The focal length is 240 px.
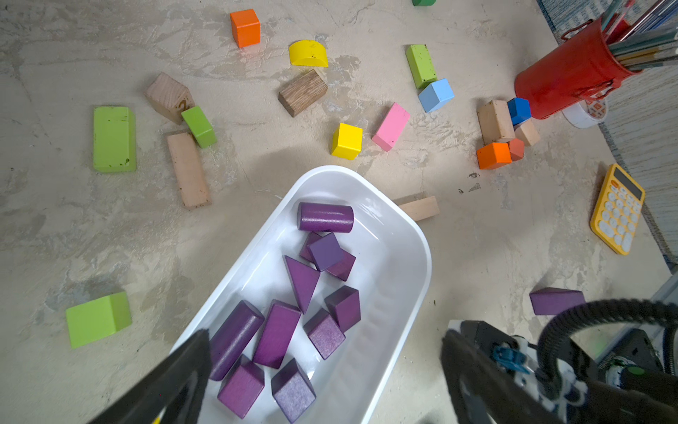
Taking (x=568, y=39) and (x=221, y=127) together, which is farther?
(x=568, y=39)

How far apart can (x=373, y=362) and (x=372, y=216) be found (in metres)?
0.137

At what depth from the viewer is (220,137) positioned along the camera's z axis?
270 millimetres

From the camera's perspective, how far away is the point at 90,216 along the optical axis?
226 millimetres

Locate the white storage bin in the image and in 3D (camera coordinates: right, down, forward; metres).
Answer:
(422,257), at (0.097, 0.049, 0.242)

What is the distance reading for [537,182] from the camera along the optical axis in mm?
388

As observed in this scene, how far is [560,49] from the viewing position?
0.358 meters

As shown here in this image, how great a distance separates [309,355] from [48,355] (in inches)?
8.84

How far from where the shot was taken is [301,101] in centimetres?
28.9

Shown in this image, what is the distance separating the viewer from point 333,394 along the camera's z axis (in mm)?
237

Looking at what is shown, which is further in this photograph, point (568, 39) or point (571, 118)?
point (571, 118)

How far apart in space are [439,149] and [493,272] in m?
0.179

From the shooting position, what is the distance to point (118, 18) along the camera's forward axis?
0.266m

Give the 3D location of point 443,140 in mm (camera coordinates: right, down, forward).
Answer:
(173, -91, 353)

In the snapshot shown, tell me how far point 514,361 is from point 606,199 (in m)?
0.435

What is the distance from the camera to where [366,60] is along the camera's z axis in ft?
1.128

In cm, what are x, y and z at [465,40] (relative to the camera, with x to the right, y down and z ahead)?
(23.9, -26.6, 40.8)

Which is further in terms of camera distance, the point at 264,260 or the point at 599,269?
the point at 599,269
